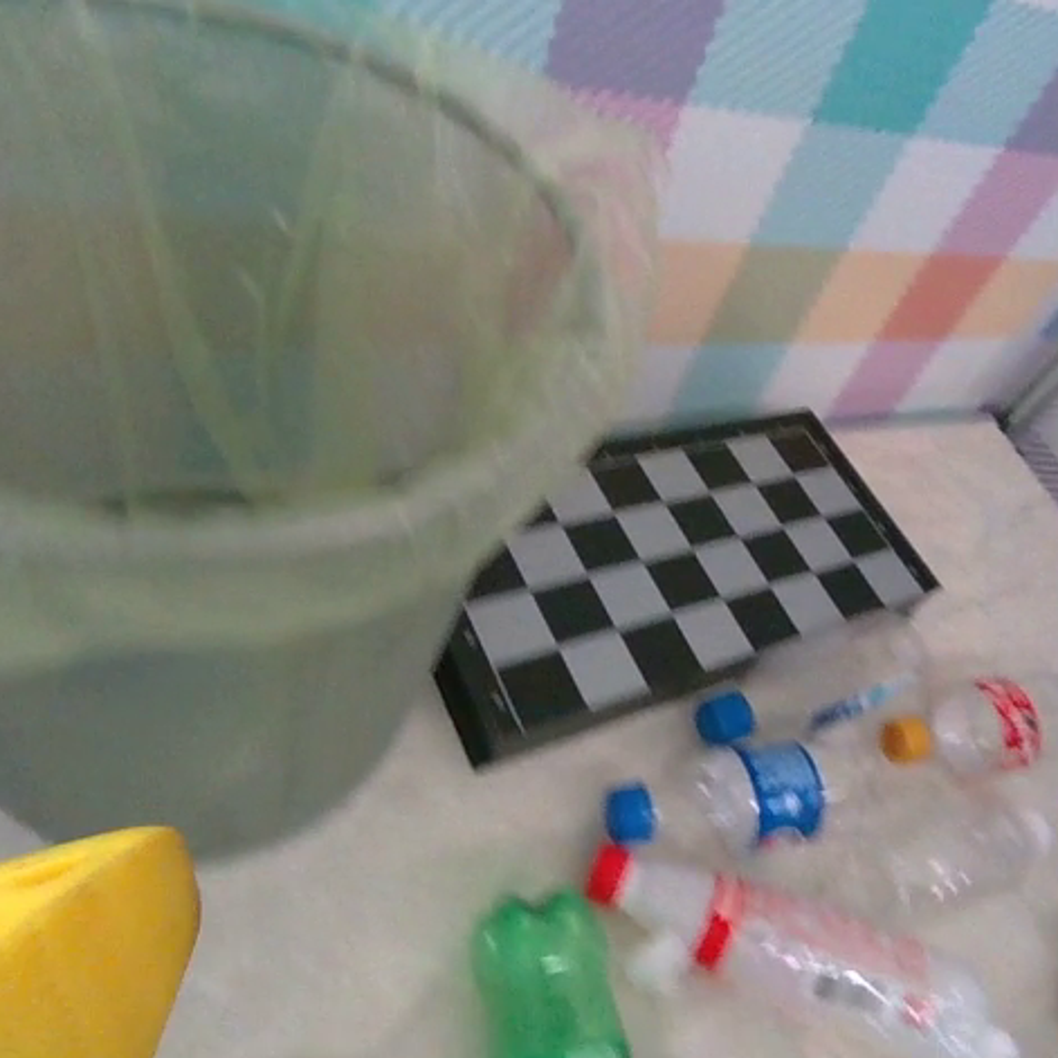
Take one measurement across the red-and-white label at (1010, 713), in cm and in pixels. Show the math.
Physical size: about 5.5 cm
Opposite edges: (1000, 679), (1026, 765)
Apparent size = sqrt((1026 - 1000)^2 + (765 - 679)^2) = 90 px
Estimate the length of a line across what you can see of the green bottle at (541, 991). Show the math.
Physical size: about 5.4 cm
Opposite edges: (483, 1002), (607, 980)
Apparent size = sqrt((607 - 483)^2 + (1002 - 980)^2) = 126 px
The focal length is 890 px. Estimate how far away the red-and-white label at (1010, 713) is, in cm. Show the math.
Depth = focal length * physical size / apparent size = 890 * 5.5 / 90 = 54.4 cm
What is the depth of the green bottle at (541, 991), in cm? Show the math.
Depth = focal length * physical size / apparent size = 890 * 5.4 / 126 = 38.1 cm
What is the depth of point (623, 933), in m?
0.449
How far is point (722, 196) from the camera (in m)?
0.546
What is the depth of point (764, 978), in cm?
42.3
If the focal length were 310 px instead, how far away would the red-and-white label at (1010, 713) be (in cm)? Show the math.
Depth = focal length * physical size / apparent size = 310 * 5.5 / 90 = 18.9 cm
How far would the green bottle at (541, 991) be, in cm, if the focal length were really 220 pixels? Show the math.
Depth = focal length * physical size / apparent size = 220 * 5.4 / 126 = 9.4 cm
